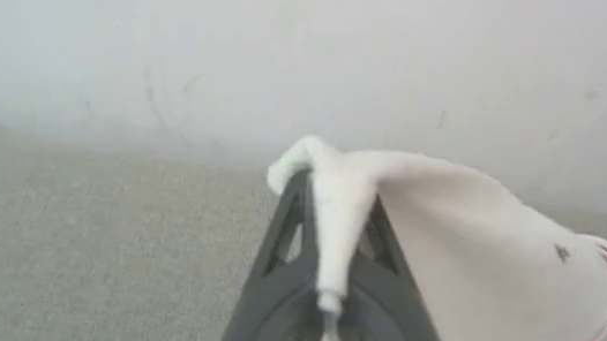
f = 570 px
**Question:** Any idea how far point (479, 101) is from point (410, 17) in cm? Round it. Tell me briefly.
**Answer:** Around 10 cm.

**Question:** Does point (38, 317) appear closer to the camera than point (555, 202) in this picture? Return a boolean.
**Answer:** true

**Question:** Which one is farther, camera-wise: point (61, 210) or point (43, 68)? Tell me briefly.
**Answer:** The more distant is point (43, 68).

